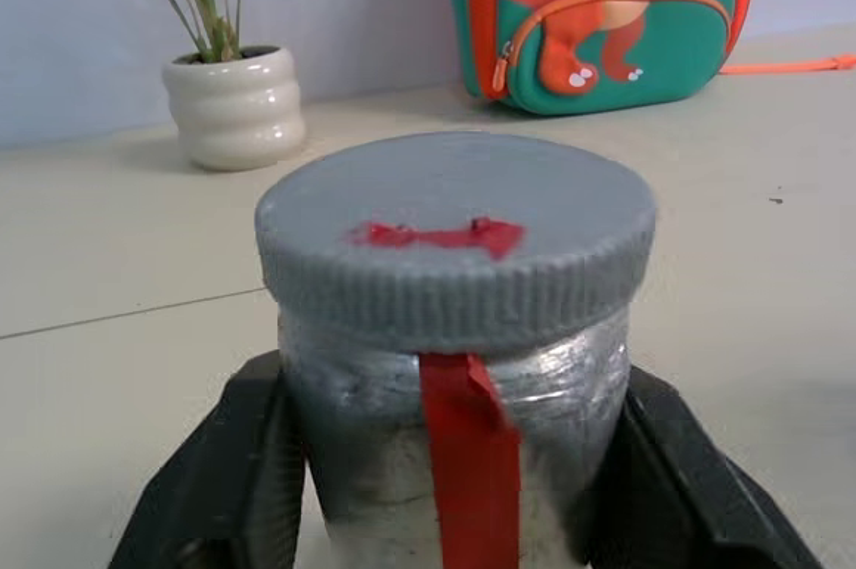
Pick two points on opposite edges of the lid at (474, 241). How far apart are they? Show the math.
Real span: about 4.2 cm
Endpoints: (259, 241), (650, 241)
Apparent span = 650 - 259 = 391 px
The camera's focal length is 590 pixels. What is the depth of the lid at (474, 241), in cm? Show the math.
Distance = focal length * real span / apparent span = 590 * 4.2 / 391 = 6.3 cm
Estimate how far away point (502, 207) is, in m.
0.067
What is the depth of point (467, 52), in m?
0.512
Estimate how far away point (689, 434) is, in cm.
6.7
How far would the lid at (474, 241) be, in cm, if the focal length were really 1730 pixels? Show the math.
Distance = focal length * real span / apparent span = 1730 * 4.2 / 391 = 18.6 cm
